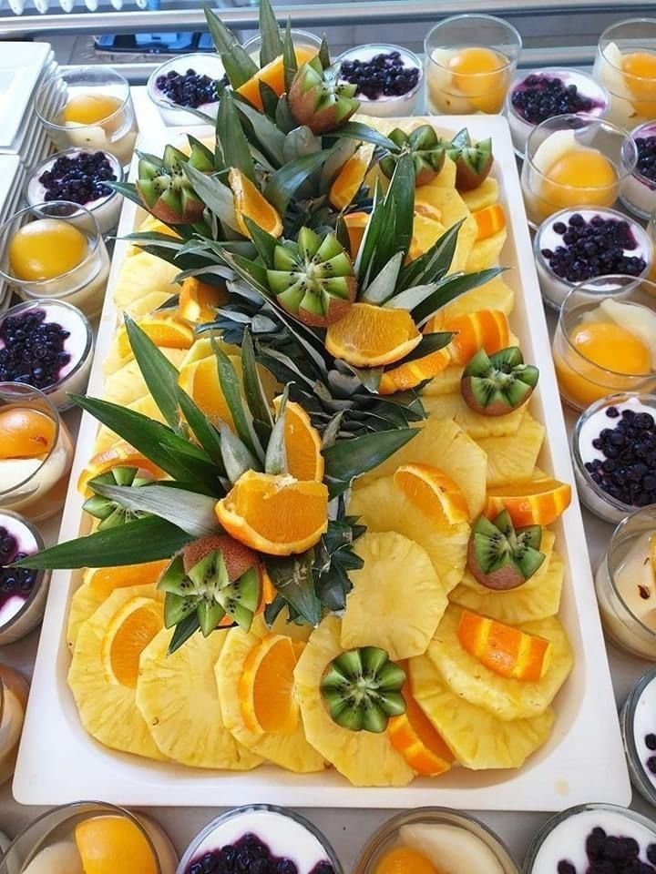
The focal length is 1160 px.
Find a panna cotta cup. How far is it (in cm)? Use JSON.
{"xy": [575, 165], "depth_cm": 90.7}
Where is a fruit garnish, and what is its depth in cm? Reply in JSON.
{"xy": [274, 513], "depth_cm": 55.7}
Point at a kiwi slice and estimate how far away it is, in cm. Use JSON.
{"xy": [312, 278], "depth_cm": 61.1}
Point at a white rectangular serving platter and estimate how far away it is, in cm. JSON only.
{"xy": [527, 787], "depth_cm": 65.8}
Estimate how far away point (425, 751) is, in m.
0.65
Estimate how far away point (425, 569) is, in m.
0.67
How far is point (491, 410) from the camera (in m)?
0.75
